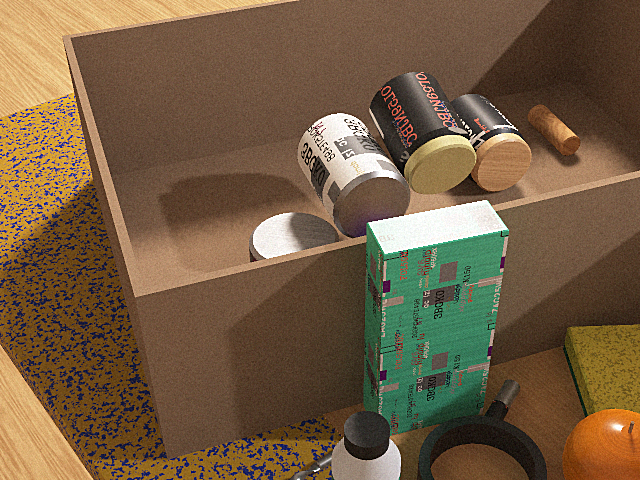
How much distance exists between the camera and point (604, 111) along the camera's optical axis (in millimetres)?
1068

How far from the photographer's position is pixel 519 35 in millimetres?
1054

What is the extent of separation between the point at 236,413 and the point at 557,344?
284mm

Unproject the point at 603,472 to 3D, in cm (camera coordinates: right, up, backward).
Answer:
(19.0, -15.6, -60.3)

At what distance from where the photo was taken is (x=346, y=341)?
679 millimetres

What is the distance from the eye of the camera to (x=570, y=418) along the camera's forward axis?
0.714 m

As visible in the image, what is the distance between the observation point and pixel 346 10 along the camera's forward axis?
95.8 cm

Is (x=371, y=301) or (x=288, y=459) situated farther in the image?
(x=288, y=459)

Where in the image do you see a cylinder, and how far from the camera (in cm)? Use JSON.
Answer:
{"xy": [554, 130], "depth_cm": 99.8}

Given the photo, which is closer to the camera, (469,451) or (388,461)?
(388,461)

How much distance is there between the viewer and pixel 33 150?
1.031 meters

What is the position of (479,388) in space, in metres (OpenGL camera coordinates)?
(0.124, -0.115, -0.697)

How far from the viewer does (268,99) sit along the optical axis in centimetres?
99.2

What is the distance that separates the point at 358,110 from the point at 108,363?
43.6 centimetres

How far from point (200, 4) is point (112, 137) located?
2116 millimetres

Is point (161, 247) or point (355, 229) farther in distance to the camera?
point (161, 247)

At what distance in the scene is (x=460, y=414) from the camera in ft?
2.333

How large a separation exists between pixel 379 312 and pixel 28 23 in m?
2.559
